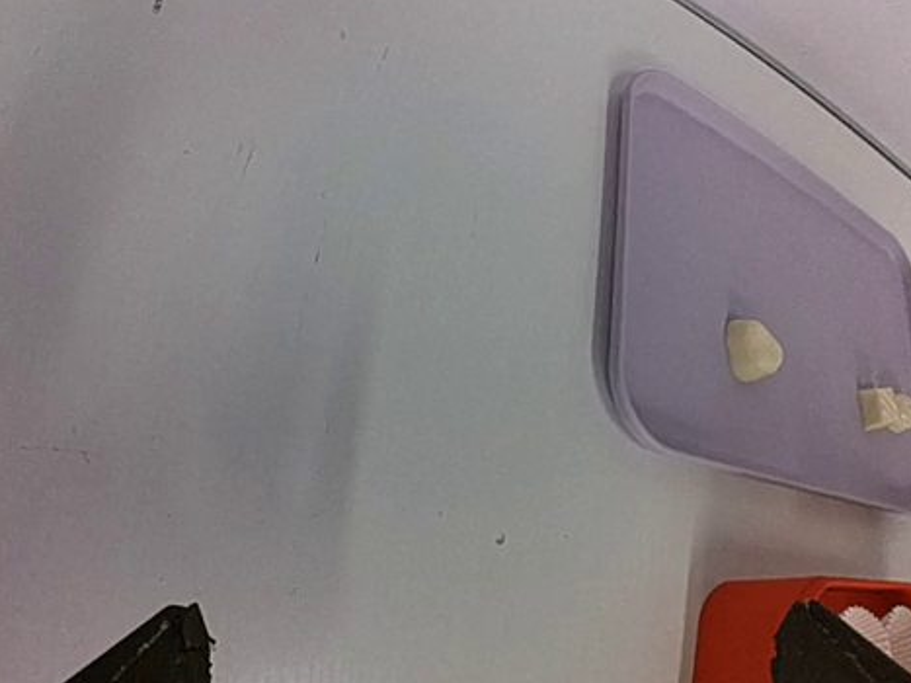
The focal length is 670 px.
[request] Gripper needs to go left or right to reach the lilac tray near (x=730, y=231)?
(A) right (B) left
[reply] (A) right
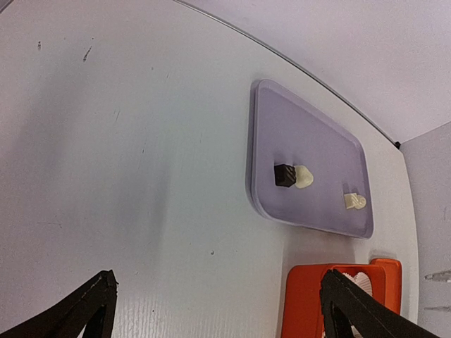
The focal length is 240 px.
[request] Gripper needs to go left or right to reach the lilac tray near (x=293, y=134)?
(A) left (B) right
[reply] (B) right
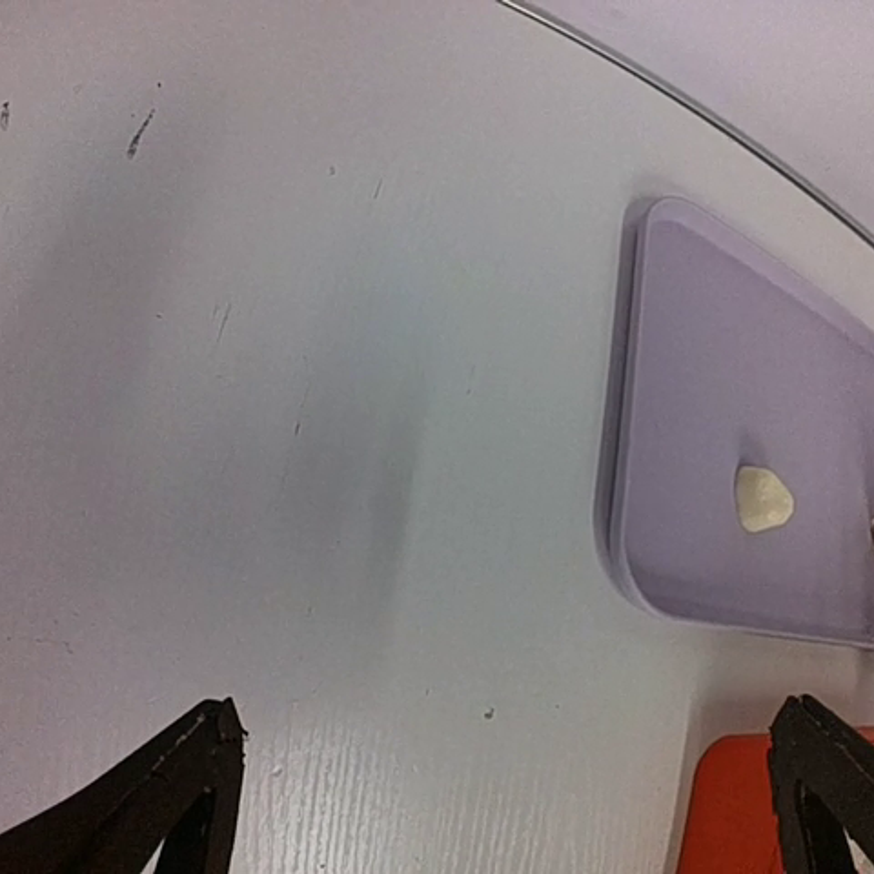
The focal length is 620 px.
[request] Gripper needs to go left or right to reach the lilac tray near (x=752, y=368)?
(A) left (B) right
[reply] (B) right
